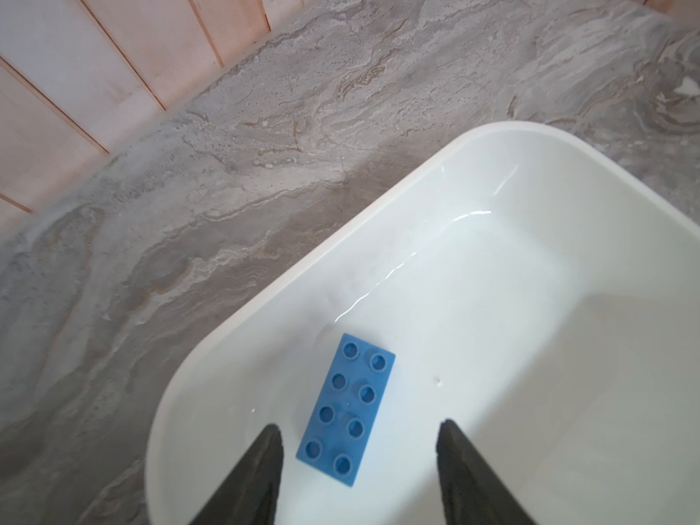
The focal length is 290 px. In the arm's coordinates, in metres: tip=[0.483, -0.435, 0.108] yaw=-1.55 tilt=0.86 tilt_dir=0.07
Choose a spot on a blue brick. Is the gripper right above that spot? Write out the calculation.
Blue brick: pixel (333, 445)
Going straight down, the gripper lands at: (361, 426)
Offset right in the picture: about -0.014 m
Offset up in the picture: about -0.008 m
Picture right, in the arm's axes = (cos(yaw), sin(yaw)) = (cos(-1.55), sin(-1.55)) = (0.021, -1.000)
Picture up, in the arm's axes = (-sin(yaw), cos(yaw)) = (1.000, 0.021)
Move = offset right * picture right + offset up * picture up = -0.014 * (0.021, -1.000) + (-0.008) * (1.000, 0.021) = (-0.008, 0.014) m
Target = tip + move = (0.483, -0.435) + (-0.008, 0.014) = (0.475, -0.421) m
Distance to move = sqrt((-0.008)^2 + 0.014^2) = 0.016 m
Lined up (within 0.02 m)? 0.016 < 0.02, so yes
